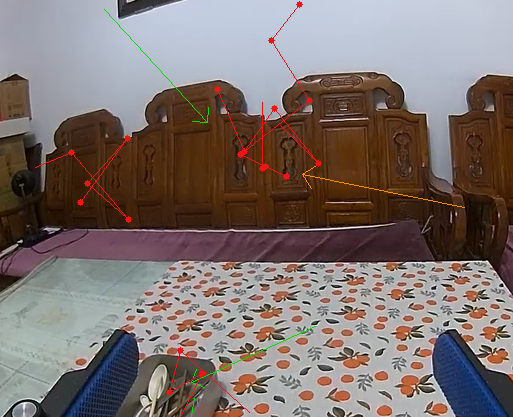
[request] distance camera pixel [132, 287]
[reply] approx. 0.879 m
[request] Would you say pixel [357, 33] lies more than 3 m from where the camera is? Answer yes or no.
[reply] no
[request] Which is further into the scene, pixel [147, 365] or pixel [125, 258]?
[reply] pixel [125, 258]
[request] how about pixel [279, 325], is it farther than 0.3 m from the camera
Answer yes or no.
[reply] yes
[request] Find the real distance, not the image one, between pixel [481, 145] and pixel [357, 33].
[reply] approx. 0.715 m
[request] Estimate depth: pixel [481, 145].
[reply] approx. 1.308 m
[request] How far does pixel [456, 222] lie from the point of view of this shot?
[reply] approx. 0.857 m
